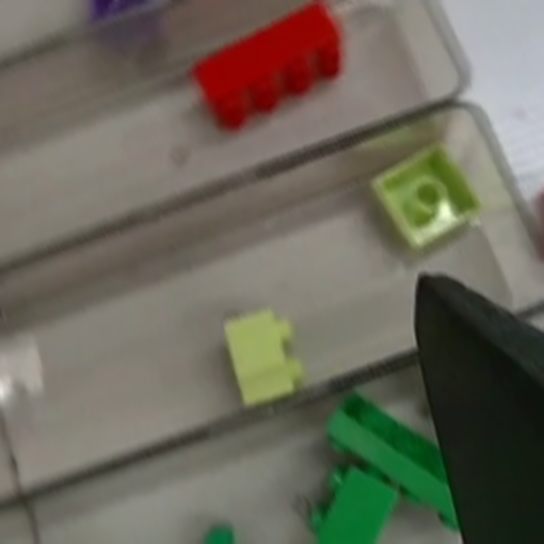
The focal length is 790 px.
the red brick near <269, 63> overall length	0.062 meters.
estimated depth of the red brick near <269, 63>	0.320 meters.
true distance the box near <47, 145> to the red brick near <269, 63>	0.113 meters.
